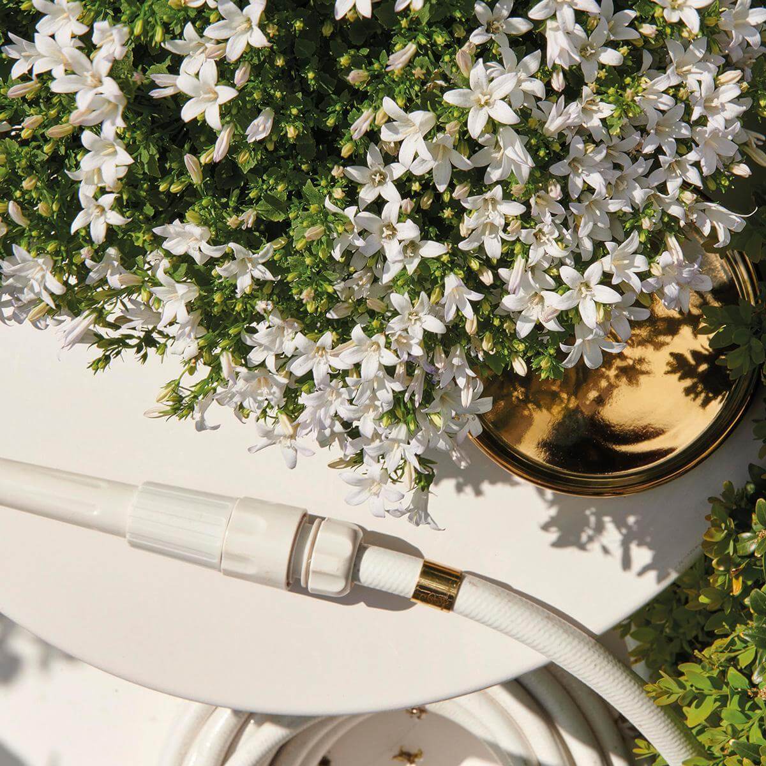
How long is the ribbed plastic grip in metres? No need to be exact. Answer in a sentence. It's 0.05 meters long.
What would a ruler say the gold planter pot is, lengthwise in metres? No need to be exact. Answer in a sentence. It's about 0.15 meters long.
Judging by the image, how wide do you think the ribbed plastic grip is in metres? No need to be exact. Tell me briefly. 0.03 meters wide.
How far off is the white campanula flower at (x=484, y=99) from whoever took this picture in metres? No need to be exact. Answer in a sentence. The white campanula flower at (x=484, y=99) sits about 0.43 meters away.
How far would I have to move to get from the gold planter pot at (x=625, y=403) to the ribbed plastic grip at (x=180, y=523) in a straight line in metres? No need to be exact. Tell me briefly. Close to 0.23 meters.
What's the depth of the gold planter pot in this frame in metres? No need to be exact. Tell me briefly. Approximately 0.60 meters.
